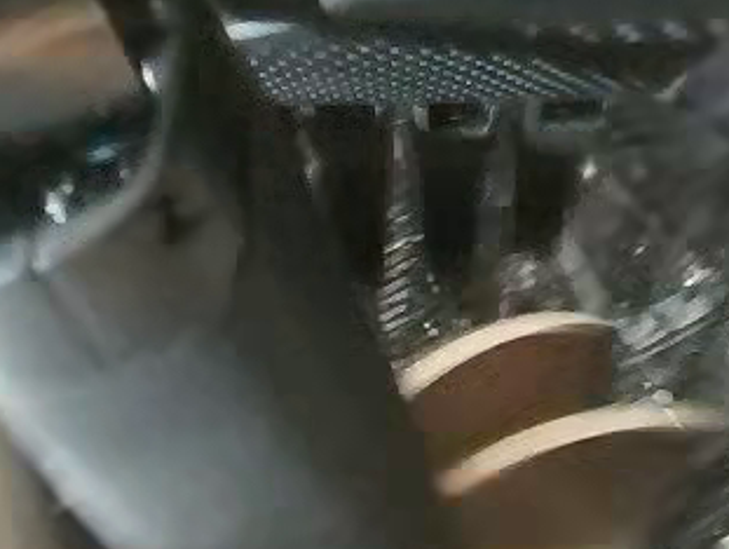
The camera's distance to pixel (268, 503) comes out to 6.5 centimetres.
Pixel (378, 355) sits 7.6 centimetres from the camera.
Pixel (460, 524) lies at roughly 9.8 centimetres from the camera.
